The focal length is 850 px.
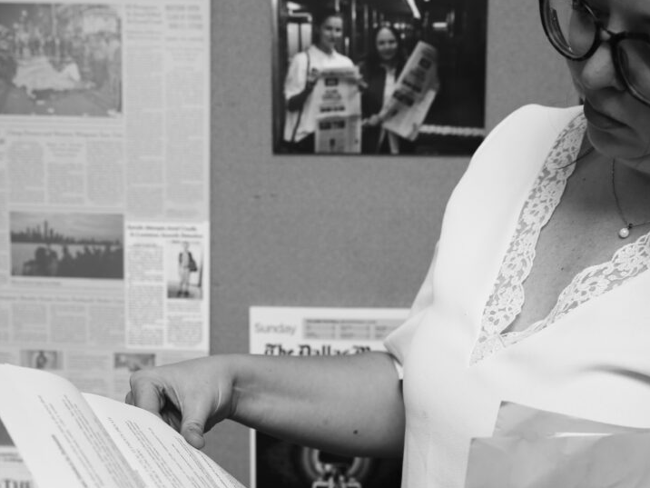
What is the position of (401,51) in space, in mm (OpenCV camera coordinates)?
(80, -202, 902)

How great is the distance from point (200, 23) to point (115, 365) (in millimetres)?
390

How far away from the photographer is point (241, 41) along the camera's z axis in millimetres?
913

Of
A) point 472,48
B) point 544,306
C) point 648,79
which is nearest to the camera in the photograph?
point 648,79

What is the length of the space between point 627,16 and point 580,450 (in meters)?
0.24

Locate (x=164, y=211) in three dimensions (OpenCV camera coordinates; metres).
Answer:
(-0.18, -0.04, 0.94)

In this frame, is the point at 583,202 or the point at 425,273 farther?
the point at 425,273

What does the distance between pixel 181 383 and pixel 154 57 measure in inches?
16.2

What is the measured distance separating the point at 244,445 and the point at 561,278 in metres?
0.53

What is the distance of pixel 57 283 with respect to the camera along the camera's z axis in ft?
3.14

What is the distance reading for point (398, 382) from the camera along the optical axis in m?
0.71

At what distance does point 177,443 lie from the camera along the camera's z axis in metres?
0.56

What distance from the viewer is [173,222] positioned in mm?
940

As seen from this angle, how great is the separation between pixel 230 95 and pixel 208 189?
0.34 ft

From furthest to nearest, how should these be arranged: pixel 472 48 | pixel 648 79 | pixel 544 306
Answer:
pixel 472 48, pixel 544 306, pixel 648 79

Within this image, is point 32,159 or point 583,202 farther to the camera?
point 32,159

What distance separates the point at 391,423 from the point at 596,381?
25cm

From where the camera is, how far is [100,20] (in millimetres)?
913

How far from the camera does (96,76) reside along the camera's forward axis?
36.3 inches

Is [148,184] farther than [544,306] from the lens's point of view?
Yes

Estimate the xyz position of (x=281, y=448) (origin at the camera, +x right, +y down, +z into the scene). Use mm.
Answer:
(-50, 237, 980)

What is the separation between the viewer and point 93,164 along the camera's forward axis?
0.94 meters

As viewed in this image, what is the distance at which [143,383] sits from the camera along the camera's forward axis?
63 centimetres
